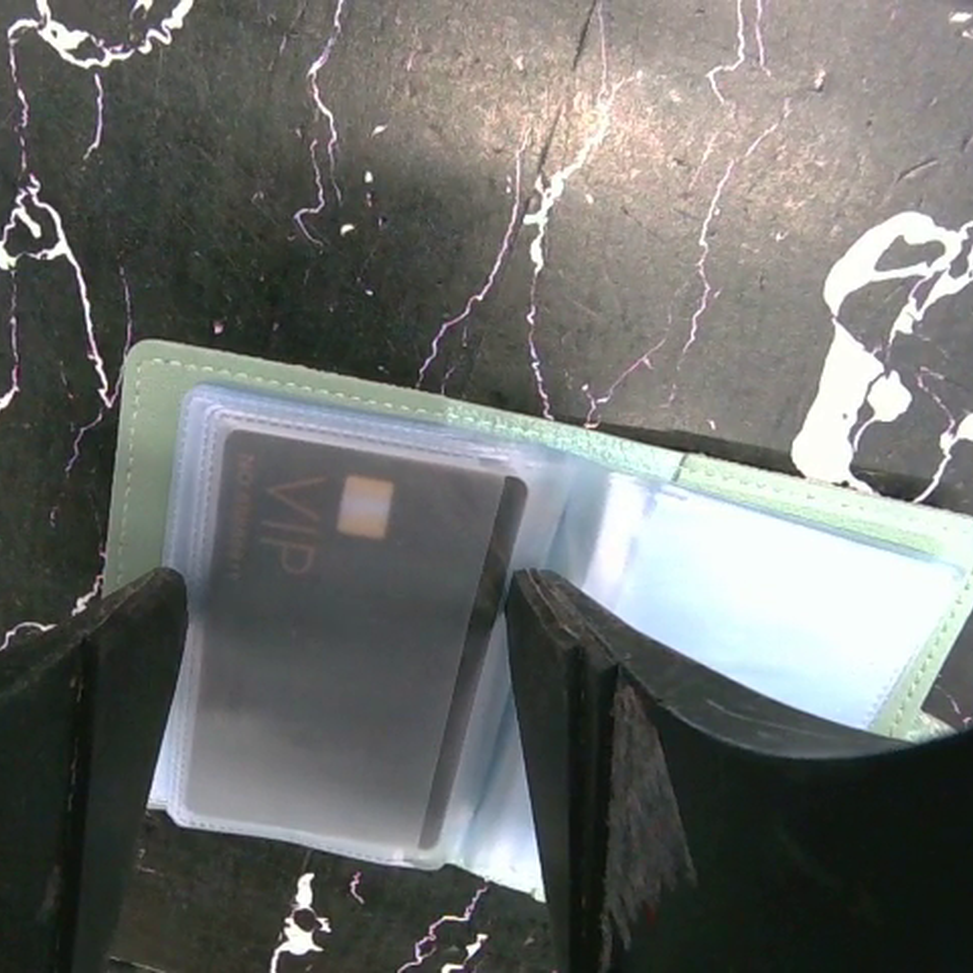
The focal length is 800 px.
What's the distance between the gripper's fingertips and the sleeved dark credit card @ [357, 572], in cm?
0.5
